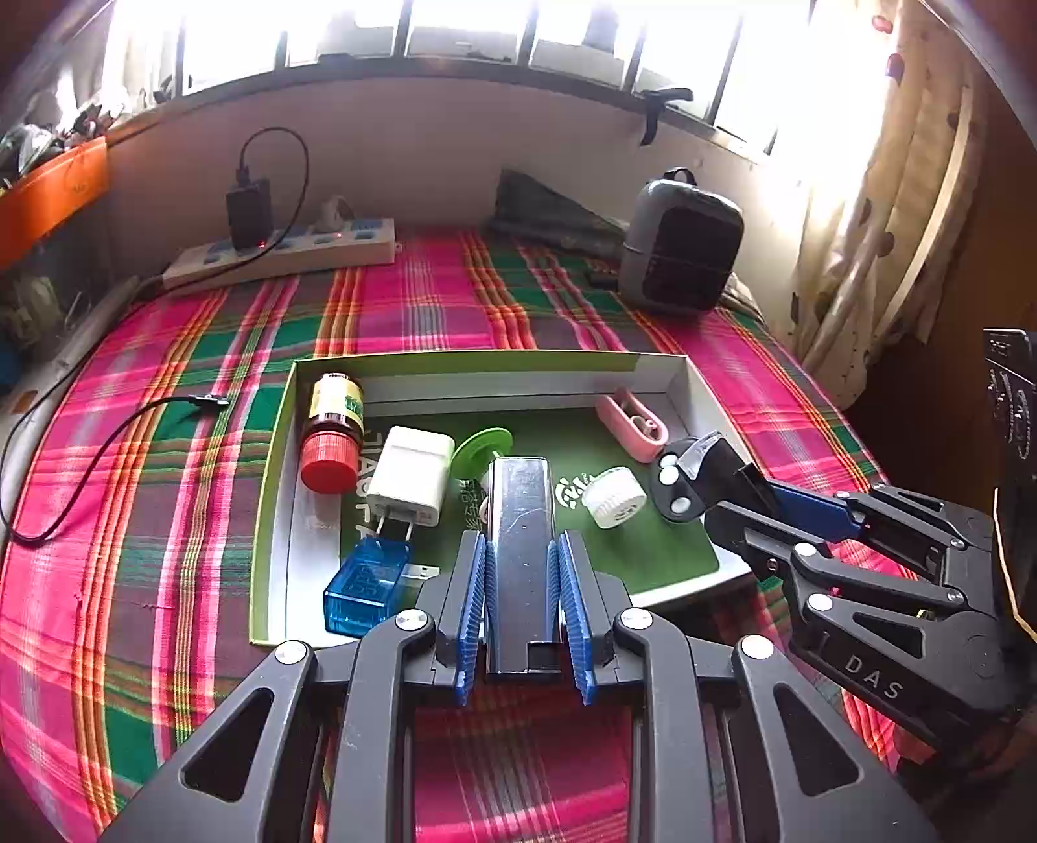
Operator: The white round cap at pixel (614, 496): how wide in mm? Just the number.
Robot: 27
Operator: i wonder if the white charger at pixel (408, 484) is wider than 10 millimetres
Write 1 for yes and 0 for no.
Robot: 1
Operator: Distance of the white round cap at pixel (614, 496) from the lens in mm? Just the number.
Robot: 179
